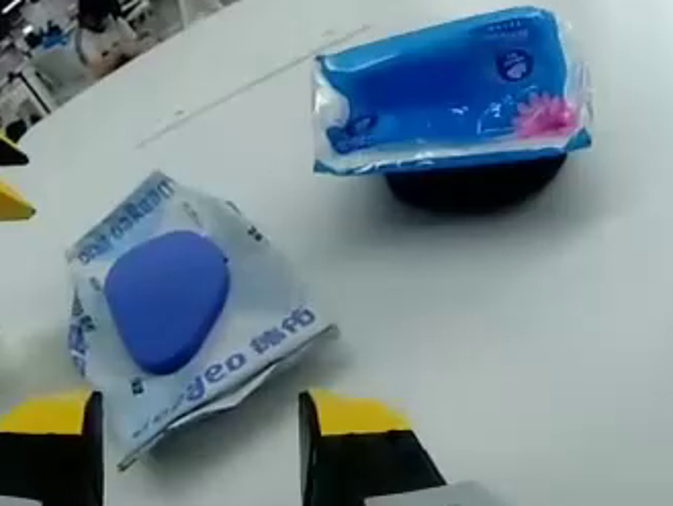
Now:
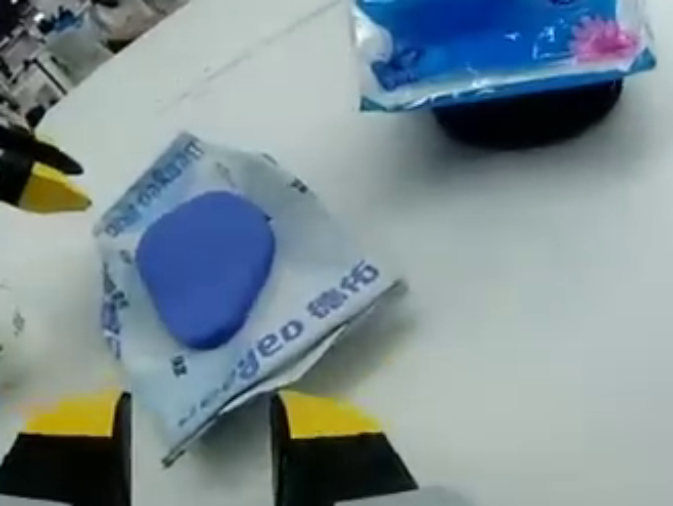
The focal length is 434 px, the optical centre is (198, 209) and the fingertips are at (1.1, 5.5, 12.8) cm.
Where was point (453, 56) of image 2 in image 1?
[404, 125]
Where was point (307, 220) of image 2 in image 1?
[260, 265]
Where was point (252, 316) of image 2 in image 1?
[204, 347]
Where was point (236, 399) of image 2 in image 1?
[182, 418]
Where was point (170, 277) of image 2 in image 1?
[134, 306]
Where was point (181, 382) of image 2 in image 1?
[137, 400]
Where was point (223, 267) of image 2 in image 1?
[183, 300]
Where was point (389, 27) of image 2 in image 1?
[348, 94]
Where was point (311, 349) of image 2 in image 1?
[251, 379]
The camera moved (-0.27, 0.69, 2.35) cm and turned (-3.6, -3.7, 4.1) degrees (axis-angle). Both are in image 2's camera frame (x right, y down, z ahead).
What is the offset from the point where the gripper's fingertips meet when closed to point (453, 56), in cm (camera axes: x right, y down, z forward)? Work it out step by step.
Match in image 1: (404, 125)
Lens distortion: too large to triangulate
Depth ≈ 15.2 cm
Right of the camera ≈ 10.8 cm
Down from the camera ≈ -6.5 cm
Offset = (right, down, depth) - fingertips = (10.8, -6.5, 15.2) - (1.1, 5.5, 12.8) = (9.7, -12.0, 2.4) cm
Would closing now pinch that exact spot? no
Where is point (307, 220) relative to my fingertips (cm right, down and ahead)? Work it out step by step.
Match in image 1: (260, 265)
Lens distortion: too large to triangulate
Depth ≈ 18.8 cm
Right of the camera ≈ 4.9 cm
Down from the camera ≈ 0.5 cm
Offset = (right, down, depth) - fingertips = (4.9, 0.5, 18.8) - (1.1, 5.5, 12.8) = (3.8, -5.0, 6.0) cm
Would closing now pinch that exact spot? no
